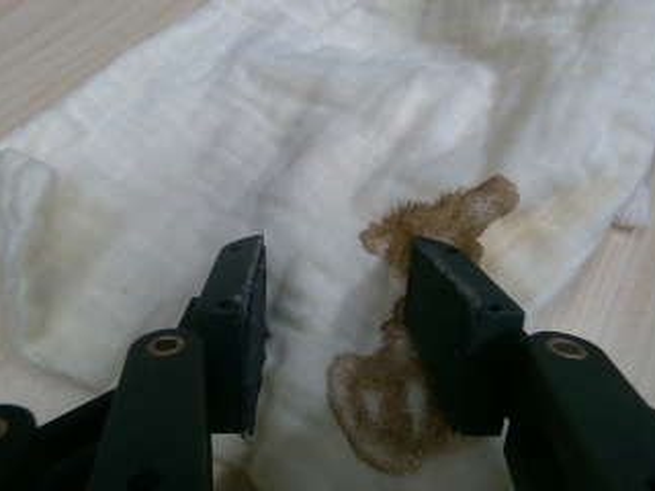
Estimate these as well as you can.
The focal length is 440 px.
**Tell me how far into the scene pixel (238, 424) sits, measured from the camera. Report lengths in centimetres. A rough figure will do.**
7 cm.

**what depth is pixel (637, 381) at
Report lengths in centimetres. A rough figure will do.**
12 cm.

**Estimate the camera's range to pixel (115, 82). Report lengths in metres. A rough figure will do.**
0.14 m.

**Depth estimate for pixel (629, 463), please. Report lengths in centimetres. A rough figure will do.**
5 cm.

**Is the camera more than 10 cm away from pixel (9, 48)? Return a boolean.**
True

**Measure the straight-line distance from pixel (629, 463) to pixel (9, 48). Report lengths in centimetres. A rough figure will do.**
19 cm.

